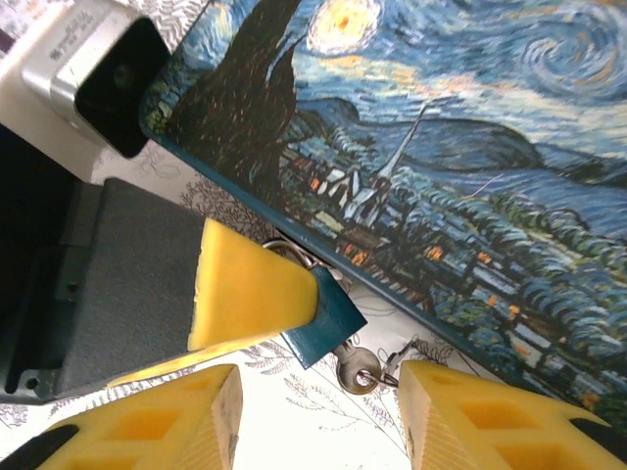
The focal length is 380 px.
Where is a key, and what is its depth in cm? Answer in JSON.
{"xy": [354, 359], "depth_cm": 11.7}
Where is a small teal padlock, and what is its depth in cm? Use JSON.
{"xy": [338, 318], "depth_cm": 11.7}
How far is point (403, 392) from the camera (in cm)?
9.1
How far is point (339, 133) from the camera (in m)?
0.103
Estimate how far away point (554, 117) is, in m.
0.085
